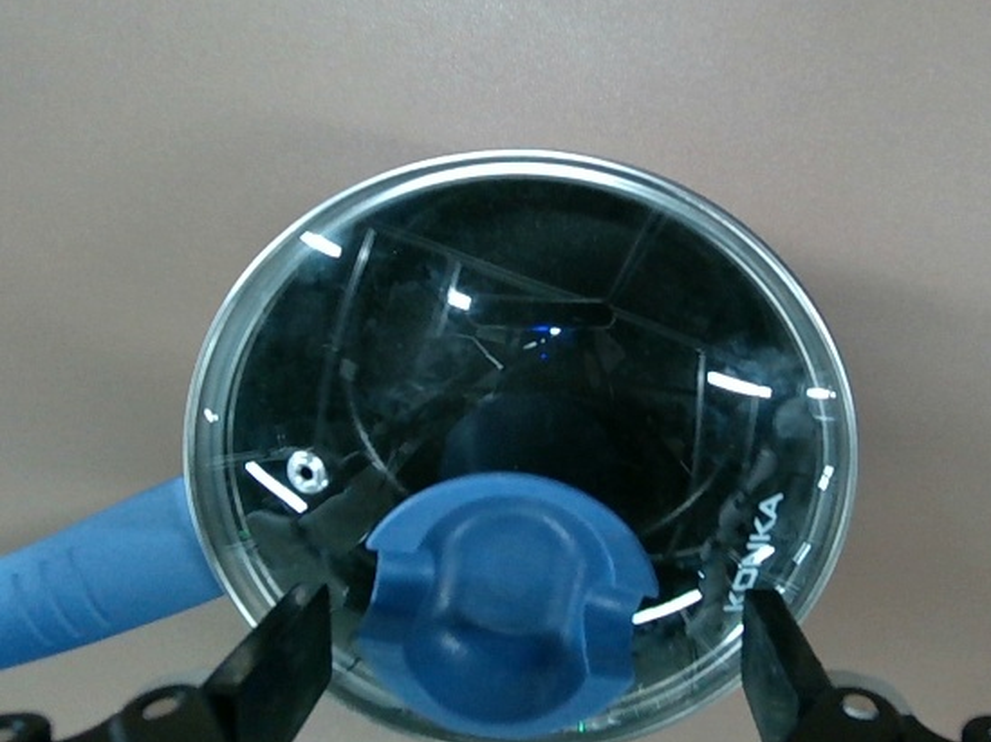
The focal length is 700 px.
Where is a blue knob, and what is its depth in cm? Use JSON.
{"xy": [506, 598], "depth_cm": 14.6}
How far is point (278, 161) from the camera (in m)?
0.243
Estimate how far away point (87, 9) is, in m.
0.229
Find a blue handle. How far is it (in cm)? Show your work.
Position in the image: (92, 573)
Edge pixels: (74, 525), (113, 634)
Span in pixels = √((113 − 74)² + (634 − 525)²) = 116 px
Physical span ≈ 3.3 cm
Distance = focal length × physical span ÷ span in pixels = 700 × 3.3 ÷ 116 = 19.9 cm
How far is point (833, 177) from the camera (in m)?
0.247
